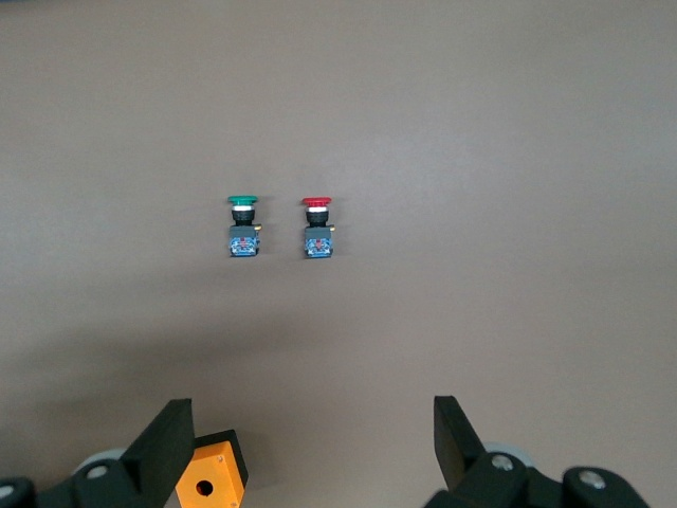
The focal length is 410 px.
Depth estimate for the orange box at (212, 483), please.
A) 308 cm
B) 170 cm
C) 94 cm
D) 52 cm
D
Measure how far the orange box at (212, 483) and the red button at (317, 222) are from each other.
A) 118 cm
B) 65 cm
C) 36 cm
C
How far does the camera sit from the green button at (242, 222)?
A) 53 cm
B) 26 cm
A
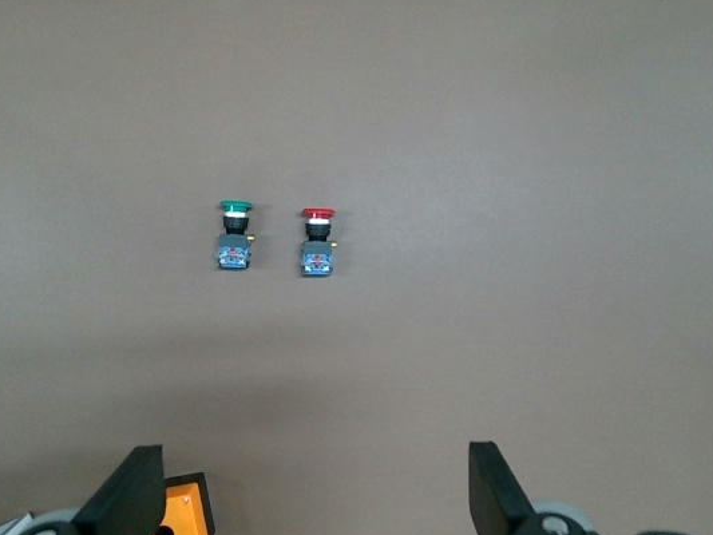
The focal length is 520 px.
Depth estimate for the orange box at (177, 527), please.
A) 382 cm
B) 106 cm
C) 202 cm
D) 56 cm
D
Measure how far the orange box at (177, 527) and point (677, 221) are from each other.
A) 340 cm
B) 200 cm
C) 118 cm
D) 69 cm
D
How far does the camera sit from point (126, 520)?
A) 7 cm
B) 12 cm
B
